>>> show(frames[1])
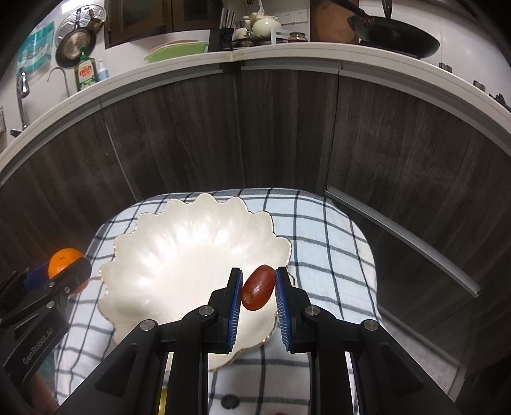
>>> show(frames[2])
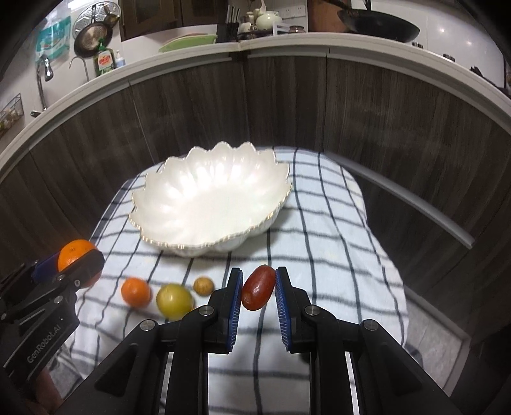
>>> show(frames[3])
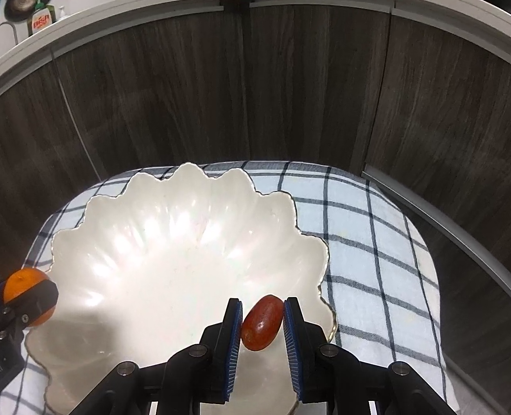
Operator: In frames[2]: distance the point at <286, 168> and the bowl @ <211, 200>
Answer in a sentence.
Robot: Going straight from the point at <286, 168> to the bowl @ <211, 200> covers 15.7 centimetres.
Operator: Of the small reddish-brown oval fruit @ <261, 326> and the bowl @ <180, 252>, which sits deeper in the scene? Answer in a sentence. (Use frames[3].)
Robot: Of the small reddish-brown oval fruit @ <261, 326> and the bowl @ <180, 252>, the one with the larger depth is the bowl.
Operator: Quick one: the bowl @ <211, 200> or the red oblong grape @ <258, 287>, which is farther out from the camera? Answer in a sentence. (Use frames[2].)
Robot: Comparing the red oblong grape @ <258, 287> with the bowl @ <211, 200>, the object at greater depth is the bowl.
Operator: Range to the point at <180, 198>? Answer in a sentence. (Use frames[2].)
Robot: Looking through the camera, the point at <180, 198> is about 38.4 centimetres away.
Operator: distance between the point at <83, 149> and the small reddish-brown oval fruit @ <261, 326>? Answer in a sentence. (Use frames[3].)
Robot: The real-world distance between the point at <83, 149> and the small reddish-brown oval fruit @ <261, 326> is approximately 52.8 centimetres.
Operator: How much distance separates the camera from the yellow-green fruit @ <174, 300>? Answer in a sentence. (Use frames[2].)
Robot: The distance between the lens and the yellow-green fruit @ <174, 300> is 20.3 centimetres.
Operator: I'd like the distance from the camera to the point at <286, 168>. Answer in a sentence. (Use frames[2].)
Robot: The image puts the point at <286, 168> at a depth of 32.4 centimetres.
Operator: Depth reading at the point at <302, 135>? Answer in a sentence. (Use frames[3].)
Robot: The point at <302, 135> sits 55.5 centimetres from the camera.
